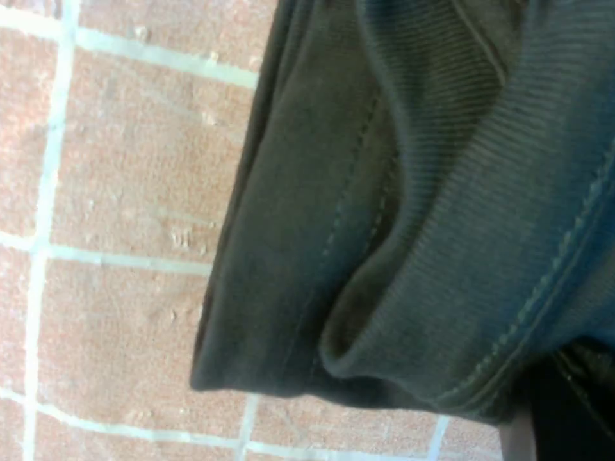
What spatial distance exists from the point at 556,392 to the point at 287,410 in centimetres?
6.5

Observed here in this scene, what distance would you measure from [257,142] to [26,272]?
55 millimetres

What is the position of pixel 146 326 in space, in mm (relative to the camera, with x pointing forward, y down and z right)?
(126, 21, -35)

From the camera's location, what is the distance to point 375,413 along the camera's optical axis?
5.39 inches

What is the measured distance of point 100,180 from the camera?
11.4 cm

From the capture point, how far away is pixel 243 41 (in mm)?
107

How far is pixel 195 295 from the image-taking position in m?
0.124

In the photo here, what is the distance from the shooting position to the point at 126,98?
109 millimetres

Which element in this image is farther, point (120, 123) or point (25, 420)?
point (25, 420)

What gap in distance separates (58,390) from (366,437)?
0.072 meters

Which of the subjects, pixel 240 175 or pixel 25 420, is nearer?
pixel 240 175

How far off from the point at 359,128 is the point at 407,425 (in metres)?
0.077

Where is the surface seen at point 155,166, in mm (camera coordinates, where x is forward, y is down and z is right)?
(114, -13, -29)

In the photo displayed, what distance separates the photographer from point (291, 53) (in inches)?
4.07

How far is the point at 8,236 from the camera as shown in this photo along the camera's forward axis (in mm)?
118

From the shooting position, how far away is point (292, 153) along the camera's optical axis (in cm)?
10.4

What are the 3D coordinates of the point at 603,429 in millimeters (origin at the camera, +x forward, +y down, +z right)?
(84, 29, 44)

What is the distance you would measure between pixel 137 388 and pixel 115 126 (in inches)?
2.32

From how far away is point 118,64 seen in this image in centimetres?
10.7

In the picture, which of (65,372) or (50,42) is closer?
(50,42)

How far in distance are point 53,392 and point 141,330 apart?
0.026 m
